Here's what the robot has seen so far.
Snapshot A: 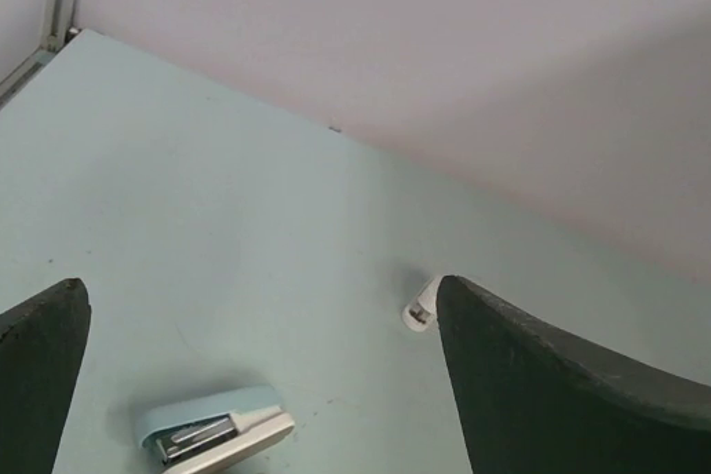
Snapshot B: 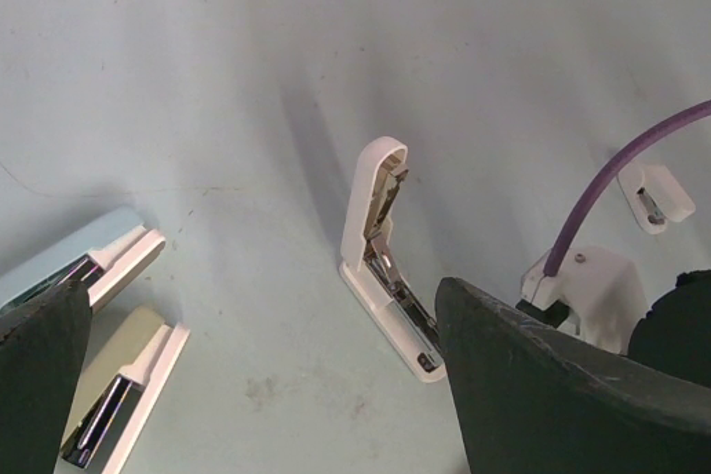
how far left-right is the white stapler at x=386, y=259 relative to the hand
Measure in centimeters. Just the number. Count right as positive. 8.0
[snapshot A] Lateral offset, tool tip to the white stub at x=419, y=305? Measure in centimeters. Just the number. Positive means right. 14.3
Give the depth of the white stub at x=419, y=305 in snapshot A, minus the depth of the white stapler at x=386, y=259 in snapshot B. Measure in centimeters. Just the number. 16.0
